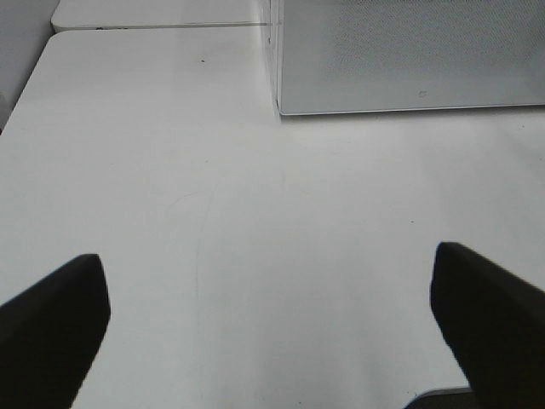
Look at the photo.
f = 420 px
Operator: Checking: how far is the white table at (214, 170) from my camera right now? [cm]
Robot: 48.5 centimetres
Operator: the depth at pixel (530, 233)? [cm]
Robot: 42.0 centimetres
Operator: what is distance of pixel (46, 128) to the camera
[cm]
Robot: 53.9 centimetres
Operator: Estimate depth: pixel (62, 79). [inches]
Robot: 24.0 inches
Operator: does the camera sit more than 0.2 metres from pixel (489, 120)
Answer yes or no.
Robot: Yes
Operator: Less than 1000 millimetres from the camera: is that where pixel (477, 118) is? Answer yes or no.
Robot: Yes
